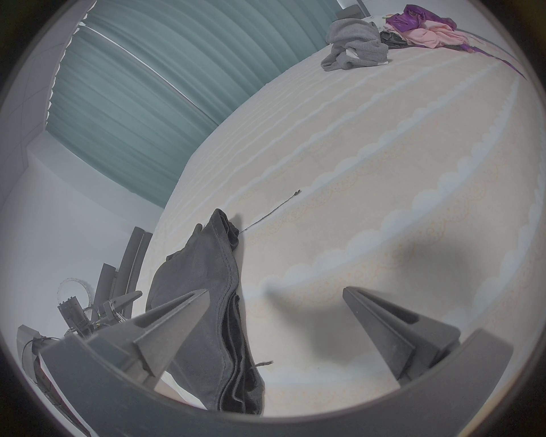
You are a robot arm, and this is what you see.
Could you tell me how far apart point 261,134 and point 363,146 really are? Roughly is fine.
Somewhere around 10 inches.
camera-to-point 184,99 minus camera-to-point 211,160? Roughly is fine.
It's 21 inches deeper.
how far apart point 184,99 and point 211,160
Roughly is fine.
Best guess: 48 inches.
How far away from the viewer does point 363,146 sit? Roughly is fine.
About 5 inches.
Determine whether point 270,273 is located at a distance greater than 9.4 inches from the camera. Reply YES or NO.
NO
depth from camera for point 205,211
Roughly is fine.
It's 11 inches away.
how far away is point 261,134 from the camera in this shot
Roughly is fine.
Depth: 12 inches.
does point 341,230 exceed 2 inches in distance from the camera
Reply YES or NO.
YES
